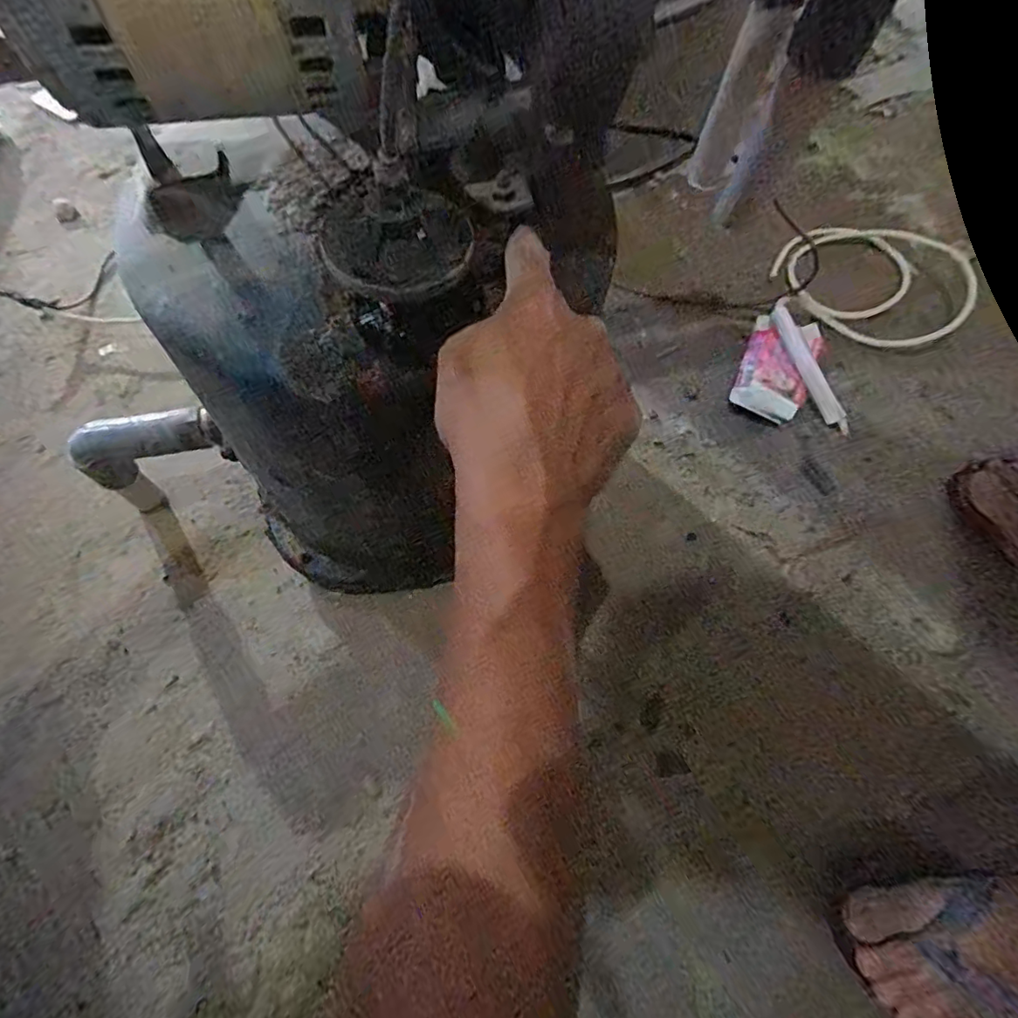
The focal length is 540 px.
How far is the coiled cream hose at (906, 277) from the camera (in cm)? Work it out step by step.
Edge pixels: (768, 276), (978, 283)
True size: about 27.0 cm
Size in pixels = sqrt((978 - 768)^2 + (283 - 276)^2) = 210 px
Distance = focal length * true size / size in pixels = 540 * 27.0 / 210 = 69.4 cm
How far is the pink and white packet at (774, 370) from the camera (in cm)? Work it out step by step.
Edge pixels: (813, 322), (777, 425)
True size: about 13.0 cm
Size in pixels = sqrt((813 - 777)^2 + (425 - 322)^2) = 109 px
Distance = focal length * true size / size in pixels = 540 * 13.0 / 109 = 64.4 cm
